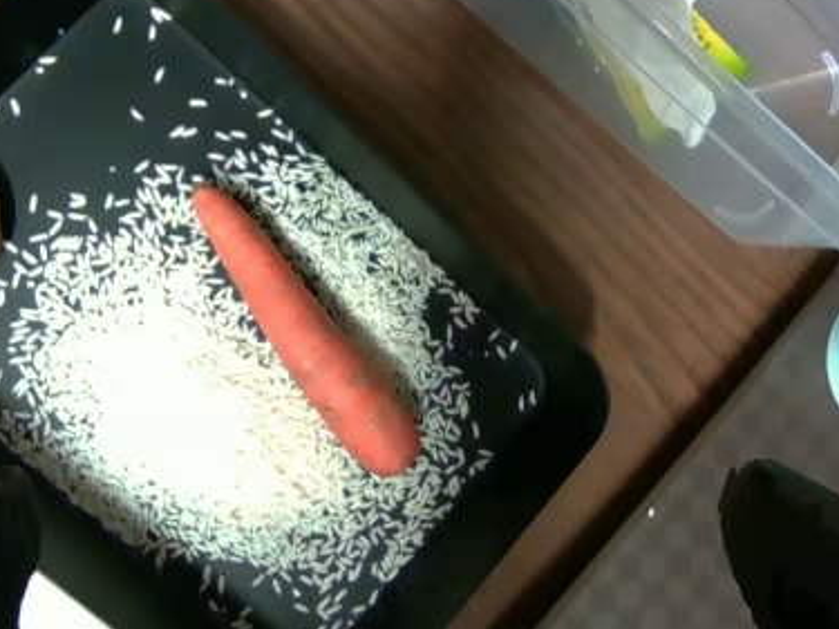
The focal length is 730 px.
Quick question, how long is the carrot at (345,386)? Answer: 5.3 inches
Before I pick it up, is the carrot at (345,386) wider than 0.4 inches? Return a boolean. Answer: true
